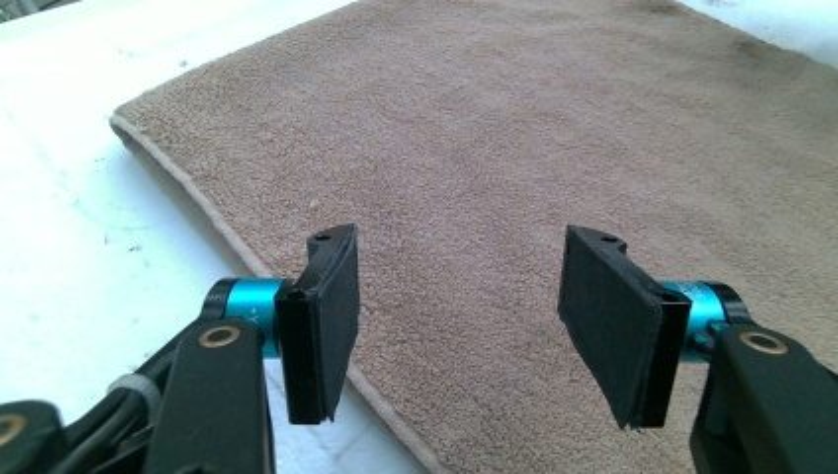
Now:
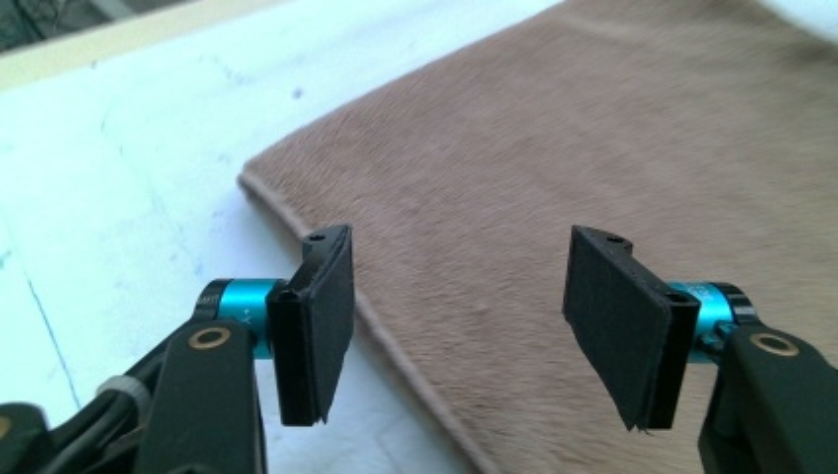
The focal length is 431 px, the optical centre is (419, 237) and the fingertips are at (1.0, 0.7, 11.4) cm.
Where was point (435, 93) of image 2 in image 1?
[297, 47]
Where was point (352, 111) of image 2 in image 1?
[220, 66]
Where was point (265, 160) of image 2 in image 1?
[139, 107]
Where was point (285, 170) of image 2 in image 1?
[157, 117]
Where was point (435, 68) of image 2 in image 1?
[300, 29]
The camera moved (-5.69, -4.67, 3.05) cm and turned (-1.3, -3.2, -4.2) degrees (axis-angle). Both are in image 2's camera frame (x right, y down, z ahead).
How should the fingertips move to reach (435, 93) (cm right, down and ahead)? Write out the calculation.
Same point in image 1: (297, 47)
Lens distortion: small
With the camera's turn undone = (297, 47) rotated by (1.3, 3.2, 4.2) degrees = (336, 30)
Shift in x = 336 - 435 = -99 px
Pixels from centre = 336 - 419 = -83 px
Depth = (focal length * move right - pixels from centre * move ahead) / shift = (431 * (-5.69) - (-83) * 3.05) / (-99) = (-2452.39 - (-253.15)) / (-99) = -2199.24 / (-99) = 22.2 cm
Right of the camera = (x - centre x) * depth / focal length = (435 - 419) * 22.2 / 431 = 0.8 cm
Down from the camera = (y - centre y) * depth / focal length = (93 - 237) * 22.2 / 431 = -7.4 cm
From the fingertips = (right, down, depth) - fingertips = (0.8, -7.4, 22.2) - (1.0, 0.7, 11.4) = (-0.2, -8.1, 10.8) cm
Between the fingers? no
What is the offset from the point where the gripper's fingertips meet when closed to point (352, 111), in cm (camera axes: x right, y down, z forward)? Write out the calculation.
Same point in image 1: (220, 66)
Lens distortion: small
With the camera's turn undone = (220, 66) rotated by (1.3, 3.2, 4.2) degrees = (260, 46)
Shift in x = 260 - 352 = -92 px
Pixels from centre = 260 - 419 = -159 px
Depth = (focal length * move right - pixels from centre * move ahead) / shift = (431 * (-5.69) - (-159) * 3.05) / (-92) = (-2452.39 - (-484.95)) / (-92) = -1967.44 / (-92) = 21.4 cm
Right of the camera = (x - centre x) * depth / focal length = (352 - 419) * 21.4 / 431 = -3.3 cm
Down from the camera = (y - centre y) * depth / focal length = (111 - 237) * 21.4 / 431 = -6.3 cm
From the fingertips = (right, down, depth) - fingertips = (-3.3, -6.3, 21.4) - (1.0, 0.7, 11.4) = (-4.3, -7.0, 10.0) cm
Between the fingers? no
